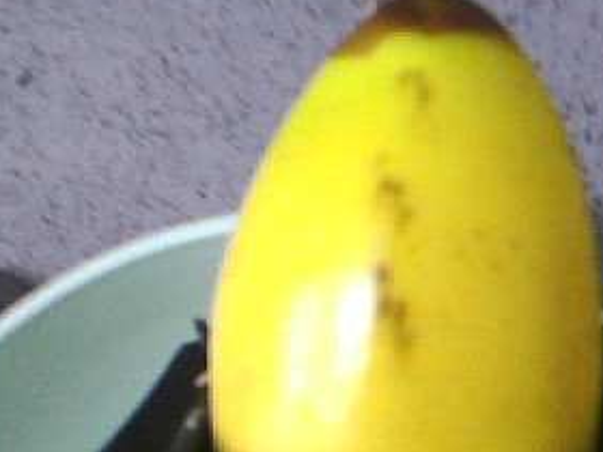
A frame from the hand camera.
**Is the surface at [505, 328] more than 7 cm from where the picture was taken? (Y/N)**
Y.

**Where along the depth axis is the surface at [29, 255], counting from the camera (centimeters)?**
Roughly 34.9 cm from the viewpoint.

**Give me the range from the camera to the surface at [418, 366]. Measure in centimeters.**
Maybe 8.9 cm.

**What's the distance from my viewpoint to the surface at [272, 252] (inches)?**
3.8 in from the camera.

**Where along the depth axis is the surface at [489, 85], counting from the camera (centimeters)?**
The surface at [489, 85] sits about 10.0 cm away.

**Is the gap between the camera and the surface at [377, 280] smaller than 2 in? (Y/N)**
N.

